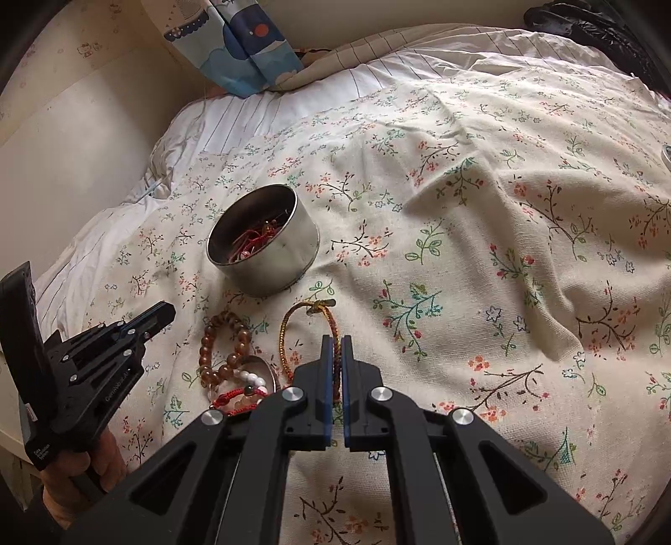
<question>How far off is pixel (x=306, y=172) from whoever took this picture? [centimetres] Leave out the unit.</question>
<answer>29.8</answer>
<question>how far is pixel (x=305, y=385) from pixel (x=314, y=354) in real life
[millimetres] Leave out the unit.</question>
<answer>77</answer>
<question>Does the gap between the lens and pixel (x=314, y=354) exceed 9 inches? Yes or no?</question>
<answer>no</answer>
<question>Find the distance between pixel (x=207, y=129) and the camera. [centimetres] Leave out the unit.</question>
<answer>57.9</answer>
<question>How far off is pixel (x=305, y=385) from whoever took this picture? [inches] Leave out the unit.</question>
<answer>3.5</answer>
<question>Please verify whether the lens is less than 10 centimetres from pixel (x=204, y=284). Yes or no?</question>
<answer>no</answer>
